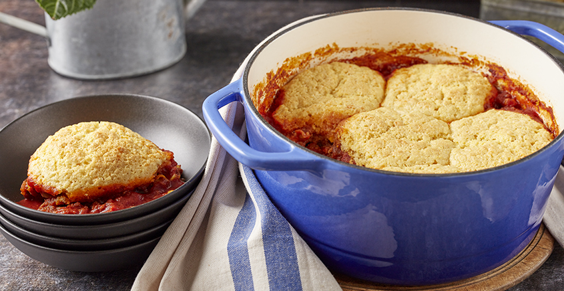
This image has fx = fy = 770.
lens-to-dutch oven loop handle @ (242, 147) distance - 22.3 inches
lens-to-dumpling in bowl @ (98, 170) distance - 25.0 inches
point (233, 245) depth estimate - 24.5 inches
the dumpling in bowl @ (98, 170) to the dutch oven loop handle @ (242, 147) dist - 5.6 inches
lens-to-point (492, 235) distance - 22.8 inches
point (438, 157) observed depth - 25.1 inches
